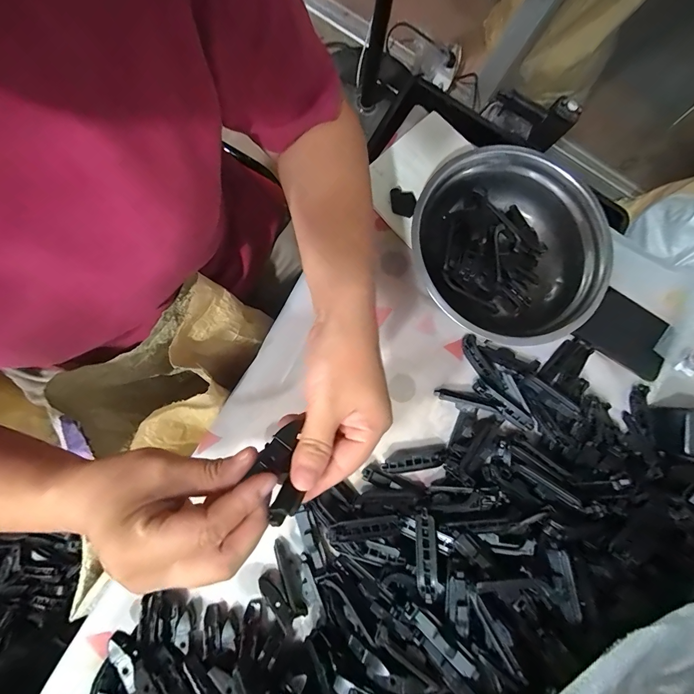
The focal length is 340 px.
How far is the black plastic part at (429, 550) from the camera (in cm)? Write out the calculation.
Endpoints: (423, 510), (431, 604)
Real span ≈ 9.0 cm
Span in the image = √((431 - 423)² + (604 - 510)²) = 94 px
Depth = focal length × real span / span in the image = 340 × 9.0 / 94 = 32.6 cm
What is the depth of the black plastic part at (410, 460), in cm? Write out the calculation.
Endpoints: (381, 465), (446, 454)
Real span ≈ 7.1 cm
Span in the image = √((446 - 381)² + (465 - 454)²) = 66 px
Depth = focal length × real span / span in the image = 340 × 7.1 / 66 = 36.6 cm
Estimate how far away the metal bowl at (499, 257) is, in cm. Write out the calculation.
Endpoints: (411, 245), (612, 245)
Real span ≈ 22.7 cm
Span in the image = 612 - 411 = 201 px
Depth = focal length × real span / span in the image = 340 × 22.7 / 201 = 38.4 cm
